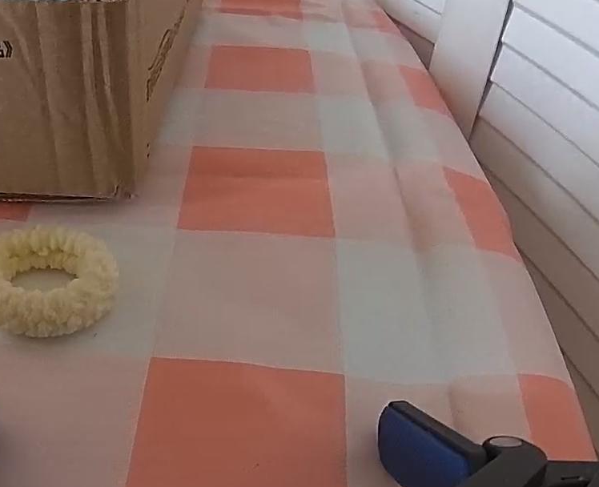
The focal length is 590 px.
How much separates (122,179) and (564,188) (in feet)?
0.756

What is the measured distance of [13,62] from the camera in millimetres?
164

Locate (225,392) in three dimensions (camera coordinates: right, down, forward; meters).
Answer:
(-0.019, 0.040, 0.156)

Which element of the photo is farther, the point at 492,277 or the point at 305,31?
the point at 305,31

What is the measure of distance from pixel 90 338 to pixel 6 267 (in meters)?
0.038

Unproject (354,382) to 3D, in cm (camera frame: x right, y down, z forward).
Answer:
(1.6, 3.9, 16.5)

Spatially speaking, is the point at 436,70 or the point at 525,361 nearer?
the point at 525,361

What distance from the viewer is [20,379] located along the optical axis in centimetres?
15.0

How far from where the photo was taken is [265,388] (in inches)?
6.27

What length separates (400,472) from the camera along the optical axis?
13.1 centimetres

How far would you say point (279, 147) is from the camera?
25.3 centimetres

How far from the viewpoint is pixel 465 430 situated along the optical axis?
0.157 m

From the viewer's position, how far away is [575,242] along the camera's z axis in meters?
0.300

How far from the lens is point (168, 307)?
6.98 inches

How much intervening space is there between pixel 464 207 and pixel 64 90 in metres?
0.158

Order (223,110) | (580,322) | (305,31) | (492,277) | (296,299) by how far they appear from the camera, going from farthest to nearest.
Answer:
(305,31) → (580,322) → (223,110) → (492,277) → (296,299)

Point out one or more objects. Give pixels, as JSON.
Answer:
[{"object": "cream scrunchie", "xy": [45, 282]}]

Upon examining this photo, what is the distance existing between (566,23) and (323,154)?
15.3cm
